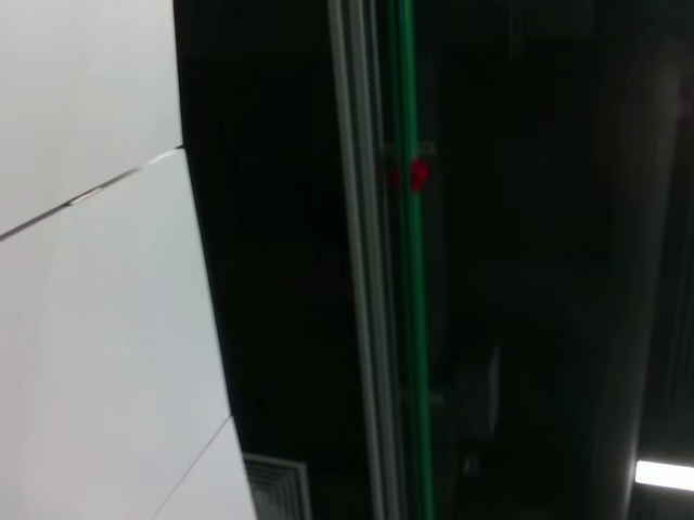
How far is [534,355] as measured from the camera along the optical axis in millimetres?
2458

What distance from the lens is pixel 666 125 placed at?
2.00m

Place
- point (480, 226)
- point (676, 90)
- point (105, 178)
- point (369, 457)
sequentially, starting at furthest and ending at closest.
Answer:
point (369, 457) → point (480, 226) → point (676, 90) → point (105, 178)

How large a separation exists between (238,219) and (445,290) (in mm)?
833

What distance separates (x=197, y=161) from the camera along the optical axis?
250.8 cm

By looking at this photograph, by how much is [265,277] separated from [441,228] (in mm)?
728

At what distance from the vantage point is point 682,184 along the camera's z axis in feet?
6.77

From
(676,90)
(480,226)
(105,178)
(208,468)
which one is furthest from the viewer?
(480,226)

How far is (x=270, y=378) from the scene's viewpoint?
2.79 m

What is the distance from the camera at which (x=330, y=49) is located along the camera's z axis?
2.17 m

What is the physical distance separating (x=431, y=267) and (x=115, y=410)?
5.859 feet

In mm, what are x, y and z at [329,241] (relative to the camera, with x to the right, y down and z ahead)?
(-41, -83, 2404)

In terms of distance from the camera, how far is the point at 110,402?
69.0 centimetres

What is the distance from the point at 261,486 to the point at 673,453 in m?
1.75

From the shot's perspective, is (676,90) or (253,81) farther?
(253,81)

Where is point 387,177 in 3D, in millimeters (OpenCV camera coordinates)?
(159, -291, 2210)

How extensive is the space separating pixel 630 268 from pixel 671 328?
29.3 centimetres

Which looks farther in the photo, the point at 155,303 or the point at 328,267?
the point at 328,267

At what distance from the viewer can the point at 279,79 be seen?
7.377 feet

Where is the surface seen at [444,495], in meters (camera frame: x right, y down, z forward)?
(0.454, 1.018, 2.908)

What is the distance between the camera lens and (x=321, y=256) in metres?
2.45

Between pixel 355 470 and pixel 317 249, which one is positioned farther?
pixel 355 470

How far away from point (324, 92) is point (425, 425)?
130.2 cm
